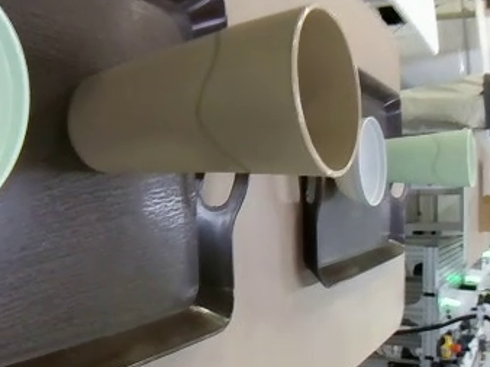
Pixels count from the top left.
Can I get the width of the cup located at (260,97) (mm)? 74mm
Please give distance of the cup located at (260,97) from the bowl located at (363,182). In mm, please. 416mm
